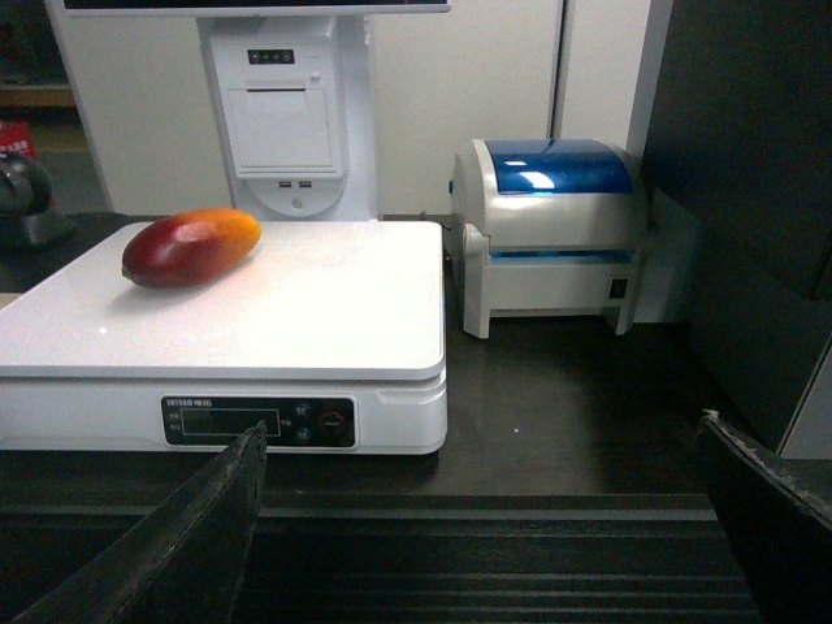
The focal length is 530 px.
left/right distance from the fingertips to the blue-topped label printer @ column 553, row 234
Round it. Answer in a sentence.
The lateral move that lines the hand up with the blue-topped label printer @ column 553, row 234 is 4 in to the right.

